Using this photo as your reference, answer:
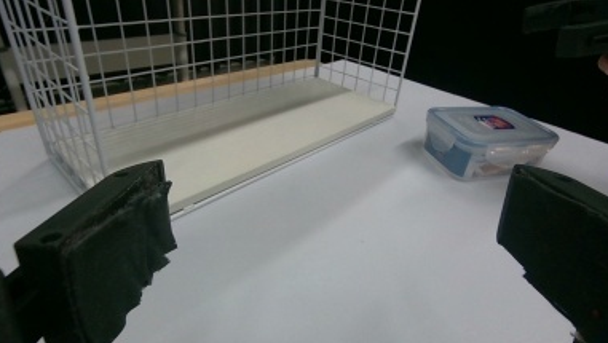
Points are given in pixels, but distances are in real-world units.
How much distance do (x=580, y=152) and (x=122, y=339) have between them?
0.561 metres

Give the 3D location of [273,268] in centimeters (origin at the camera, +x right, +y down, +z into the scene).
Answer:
(-2.2, 7.0, 24.9)

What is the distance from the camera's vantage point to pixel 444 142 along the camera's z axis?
0.374 meters

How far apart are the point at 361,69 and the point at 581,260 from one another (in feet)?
2.178

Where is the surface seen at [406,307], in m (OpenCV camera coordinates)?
(0.068, 0.090, 0.232)

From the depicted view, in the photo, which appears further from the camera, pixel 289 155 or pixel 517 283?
pixel 289 155

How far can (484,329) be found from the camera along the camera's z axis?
223 mm

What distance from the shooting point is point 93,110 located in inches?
7.95

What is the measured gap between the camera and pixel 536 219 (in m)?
0.080

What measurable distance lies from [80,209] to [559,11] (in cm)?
41.8

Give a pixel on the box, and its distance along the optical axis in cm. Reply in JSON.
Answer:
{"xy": [485, 139], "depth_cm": 34.8}

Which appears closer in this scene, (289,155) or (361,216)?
(361,216)

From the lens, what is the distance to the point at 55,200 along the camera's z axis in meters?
0.287

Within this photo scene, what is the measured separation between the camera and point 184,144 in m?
0.354

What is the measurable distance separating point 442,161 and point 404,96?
23.8cm

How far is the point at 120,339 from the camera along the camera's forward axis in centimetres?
19.5

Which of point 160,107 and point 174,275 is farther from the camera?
point 160,107

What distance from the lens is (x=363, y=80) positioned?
0.624m
